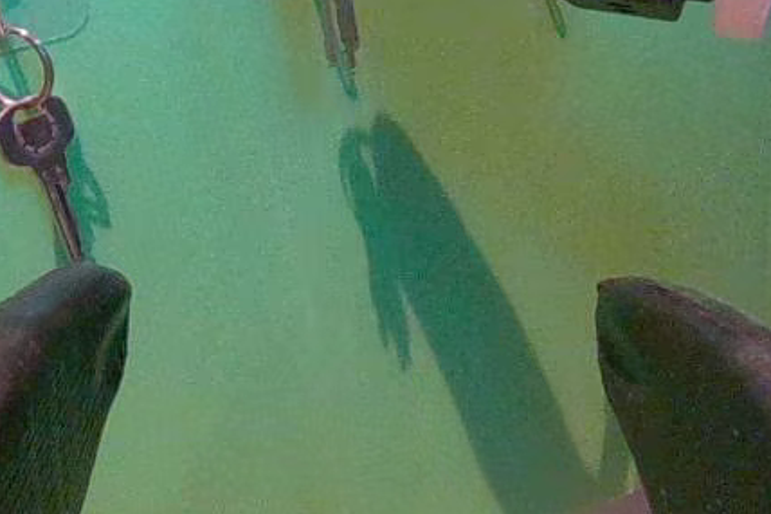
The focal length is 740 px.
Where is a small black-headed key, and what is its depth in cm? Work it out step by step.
Location: (35, 141)
Edges: (28, 108), (63, 242)
Size in pixels = sqrt((63 - 28)**2 + (242 - 108)**2) = 138 px
Physical size ~ 4.2 cm
Depth = focal length * physical size / size in pixels = 740 * 4.2 / 138 = 22.5 cm
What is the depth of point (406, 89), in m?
0.259
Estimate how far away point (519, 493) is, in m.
0.341
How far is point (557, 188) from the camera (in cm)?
29.7
